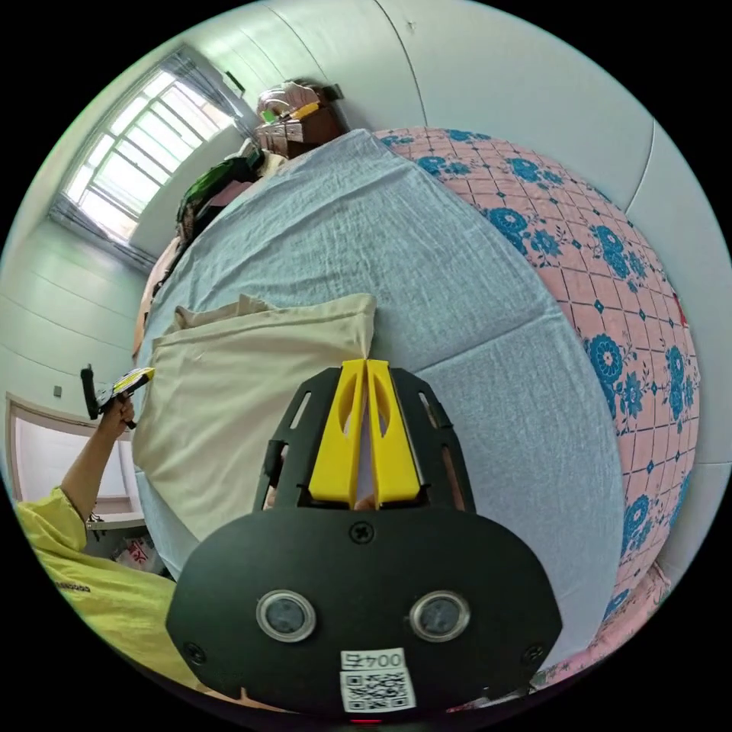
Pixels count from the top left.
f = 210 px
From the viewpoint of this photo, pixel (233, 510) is 21 centimetres away.
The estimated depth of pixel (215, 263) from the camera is 35 centimetres.
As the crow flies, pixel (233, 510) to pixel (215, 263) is 46 centimetres.
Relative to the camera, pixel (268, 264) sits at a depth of 27 centimetres.
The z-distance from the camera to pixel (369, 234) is 22 centimetres.
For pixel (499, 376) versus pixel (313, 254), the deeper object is pixel (313, 254).
